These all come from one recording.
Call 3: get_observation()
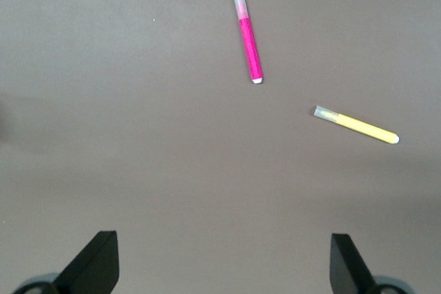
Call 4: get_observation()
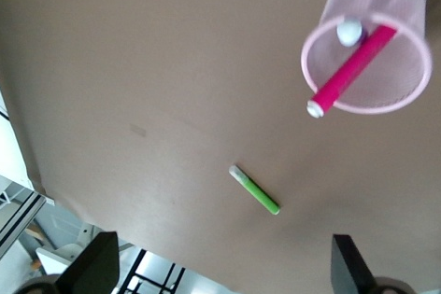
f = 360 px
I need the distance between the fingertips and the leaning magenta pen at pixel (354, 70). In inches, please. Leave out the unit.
6.1
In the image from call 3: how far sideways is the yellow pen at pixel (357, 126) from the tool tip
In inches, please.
right: 6.8
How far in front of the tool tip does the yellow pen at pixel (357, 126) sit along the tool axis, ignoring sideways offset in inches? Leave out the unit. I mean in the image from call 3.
15.0
